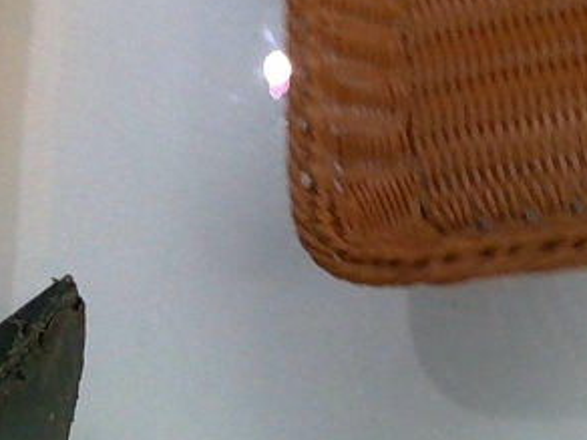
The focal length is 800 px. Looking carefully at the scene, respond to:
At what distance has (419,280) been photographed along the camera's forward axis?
11.10 inches

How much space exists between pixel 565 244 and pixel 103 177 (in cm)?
23.5

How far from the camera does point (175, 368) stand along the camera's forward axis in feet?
1.22

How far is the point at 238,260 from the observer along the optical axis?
371mm

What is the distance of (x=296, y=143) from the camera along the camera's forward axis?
30.7 centimetres

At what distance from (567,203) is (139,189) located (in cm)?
20.3

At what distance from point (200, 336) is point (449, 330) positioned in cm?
11.3

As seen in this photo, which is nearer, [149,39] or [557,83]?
[557,83]

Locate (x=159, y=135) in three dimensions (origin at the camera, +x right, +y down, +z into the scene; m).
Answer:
(-0.066, -0.042, 0.401)

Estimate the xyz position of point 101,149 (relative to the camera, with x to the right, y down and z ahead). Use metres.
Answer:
(-0.097, -0.036, 0.412)

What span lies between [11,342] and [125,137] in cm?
32.9

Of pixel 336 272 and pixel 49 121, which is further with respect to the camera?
pixel 49 121

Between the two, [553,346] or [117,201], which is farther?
[117,201]

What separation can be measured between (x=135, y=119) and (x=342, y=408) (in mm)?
177

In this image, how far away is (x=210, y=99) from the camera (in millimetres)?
394

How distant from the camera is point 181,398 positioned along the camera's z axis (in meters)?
0.37

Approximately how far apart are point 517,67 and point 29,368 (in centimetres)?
28.7

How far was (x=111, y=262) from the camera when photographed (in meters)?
0.40

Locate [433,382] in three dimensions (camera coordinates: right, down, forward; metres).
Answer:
(0.057, 0.065, 0.329)

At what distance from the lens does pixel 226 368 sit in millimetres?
362

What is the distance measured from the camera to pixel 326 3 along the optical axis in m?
0.33
